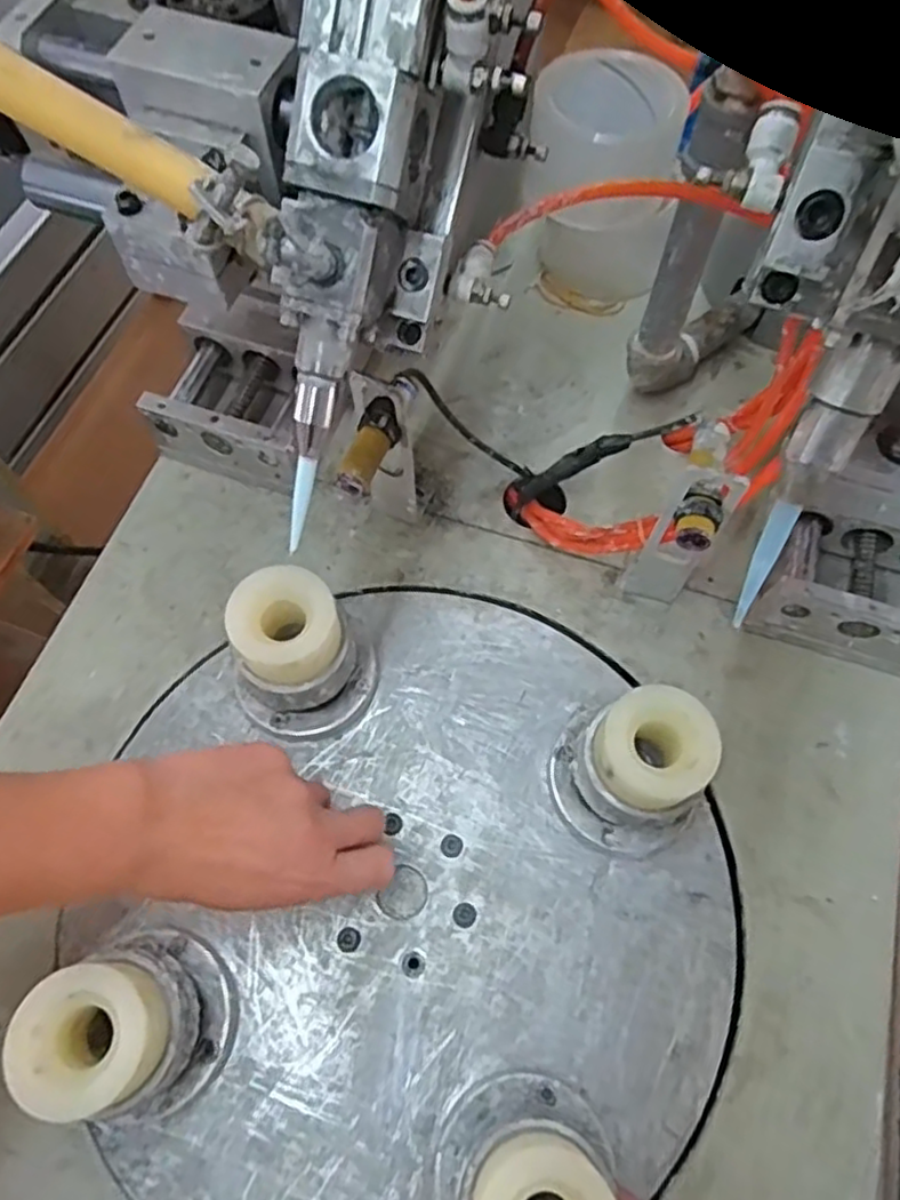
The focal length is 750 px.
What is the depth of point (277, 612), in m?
0.359
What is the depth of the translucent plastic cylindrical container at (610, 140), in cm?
52.4
